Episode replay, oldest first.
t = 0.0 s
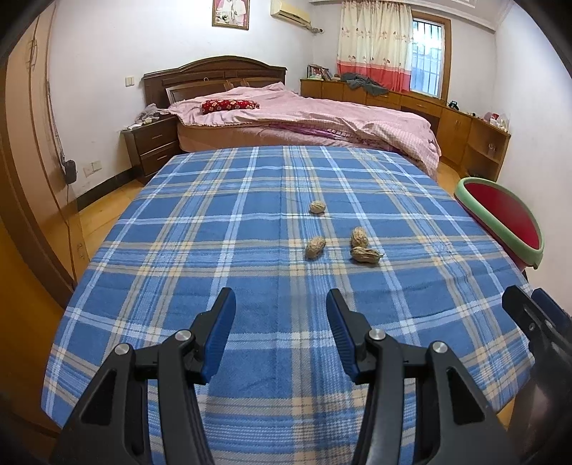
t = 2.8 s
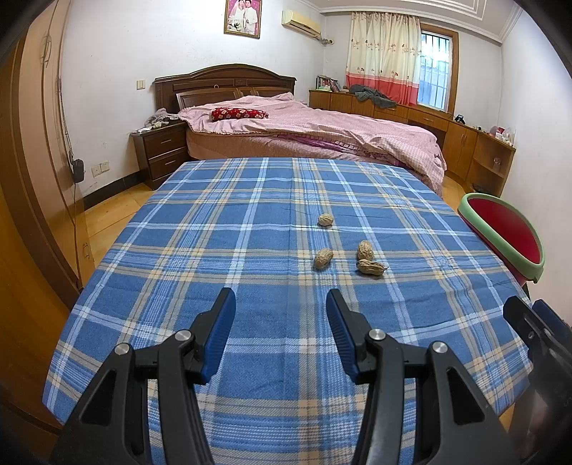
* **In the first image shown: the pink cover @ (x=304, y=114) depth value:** 1.05m
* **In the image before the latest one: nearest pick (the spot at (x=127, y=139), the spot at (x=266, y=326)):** the spot at (x=266, y=326)
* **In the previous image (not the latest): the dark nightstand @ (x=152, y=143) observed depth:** 1.43m
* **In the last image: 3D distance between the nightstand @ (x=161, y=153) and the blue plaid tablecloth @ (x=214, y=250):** 1.73m
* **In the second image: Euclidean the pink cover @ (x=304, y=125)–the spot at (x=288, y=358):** 1.23m
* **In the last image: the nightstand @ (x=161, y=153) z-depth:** 1.51m
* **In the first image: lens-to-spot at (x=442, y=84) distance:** 2.02m
